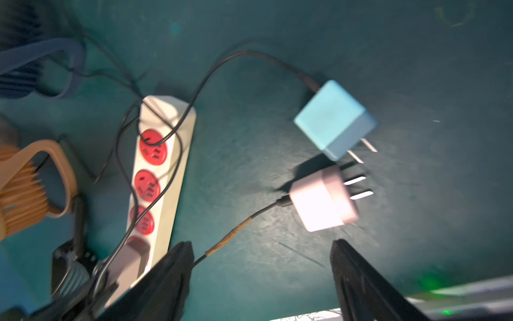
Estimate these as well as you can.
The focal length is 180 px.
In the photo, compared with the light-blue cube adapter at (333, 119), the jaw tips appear lower.
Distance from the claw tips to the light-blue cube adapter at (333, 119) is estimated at 10.0 cm.
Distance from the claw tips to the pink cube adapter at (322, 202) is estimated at 7.6 cm.
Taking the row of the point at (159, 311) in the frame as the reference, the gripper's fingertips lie above it.
